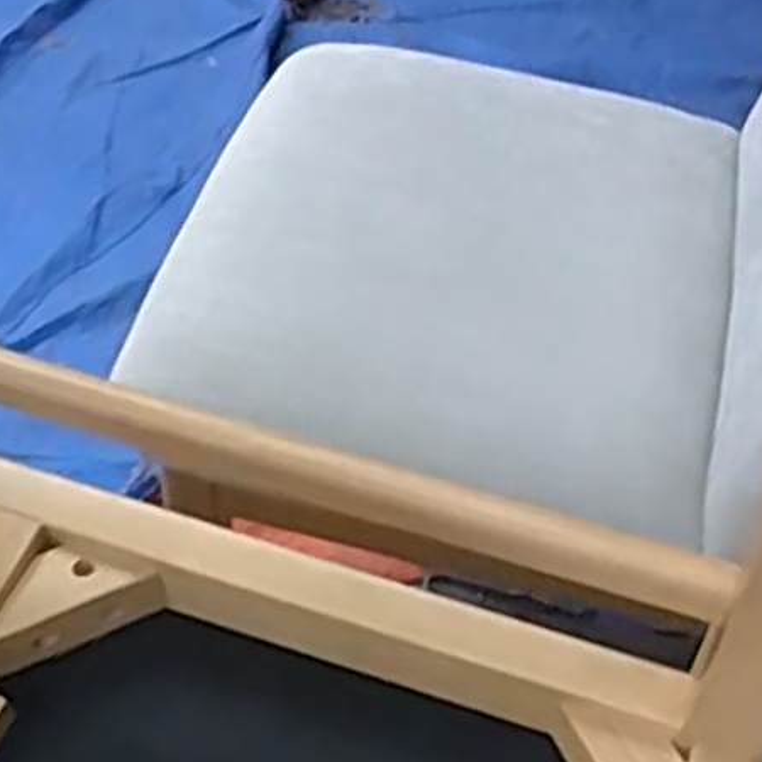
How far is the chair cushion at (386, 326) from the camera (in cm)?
83.1
